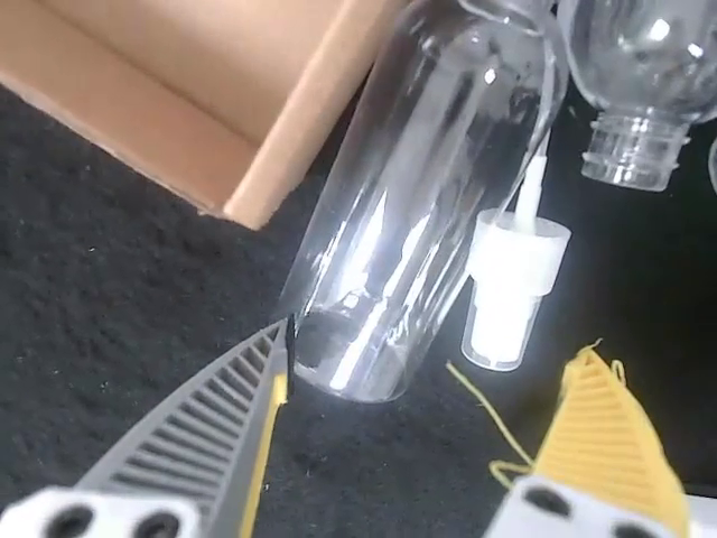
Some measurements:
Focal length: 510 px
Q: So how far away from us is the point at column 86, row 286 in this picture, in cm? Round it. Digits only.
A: 18
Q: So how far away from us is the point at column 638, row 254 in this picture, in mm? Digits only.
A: 147
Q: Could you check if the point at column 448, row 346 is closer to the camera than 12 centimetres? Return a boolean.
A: False
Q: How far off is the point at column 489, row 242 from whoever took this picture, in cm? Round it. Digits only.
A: 13
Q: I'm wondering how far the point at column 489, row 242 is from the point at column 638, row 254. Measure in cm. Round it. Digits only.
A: 5
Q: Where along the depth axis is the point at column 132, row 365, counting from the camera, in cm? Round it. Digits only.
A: 19
